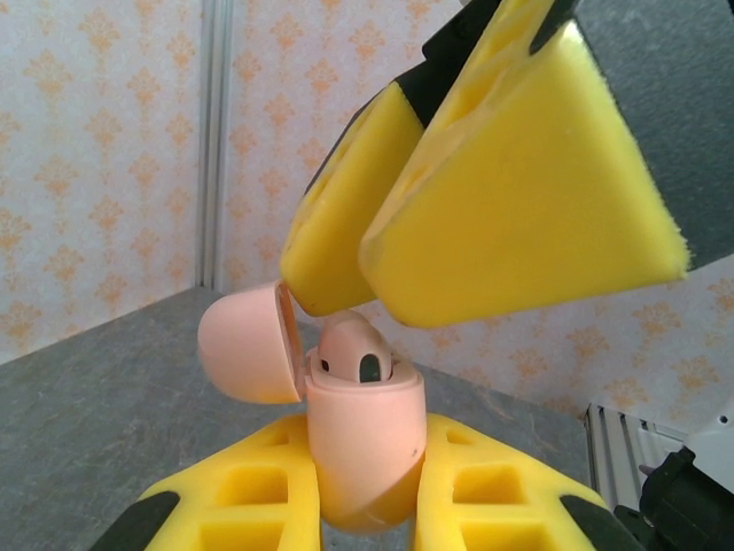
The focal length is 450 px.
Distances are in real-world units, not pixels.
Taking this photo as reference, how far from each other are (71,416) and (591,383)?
69.7 cm

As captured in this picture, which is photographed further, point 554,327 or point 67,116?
point 554,327

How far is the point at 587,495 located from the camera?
61 millimetres

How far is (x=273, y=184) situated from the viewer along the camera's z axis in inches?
31.81

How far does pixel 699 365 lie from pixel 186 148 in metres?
0.863

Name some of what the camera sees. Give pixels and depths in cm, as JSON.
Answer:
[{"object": "pink case", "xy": [365, 425], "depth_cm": 6.7}]

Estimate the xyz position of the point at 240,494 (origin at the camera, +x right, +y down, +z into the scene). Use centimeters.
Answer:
(-1.9, 3.3, 6.9)

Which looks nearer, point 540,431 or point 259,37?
point 540,431

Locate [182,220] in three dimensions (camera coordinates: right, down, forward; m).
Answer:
(-0.328, -0.102, 0.827)

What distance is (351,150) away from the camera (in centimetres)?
10.9

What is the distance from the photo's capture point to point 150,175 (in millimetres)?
734

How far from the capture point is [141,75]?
666 mm

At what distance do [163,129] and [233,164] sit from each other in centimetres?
13.6

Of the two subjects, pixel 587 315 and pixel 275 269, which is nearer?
pixel 587 315

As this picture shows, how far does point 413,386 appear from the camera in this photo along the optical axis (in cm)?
7.1

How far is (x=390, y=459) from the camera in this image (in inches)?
2.65

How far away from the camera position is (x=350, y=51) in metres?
0.693

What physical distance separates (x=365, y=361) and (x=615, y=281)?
0.037 metres
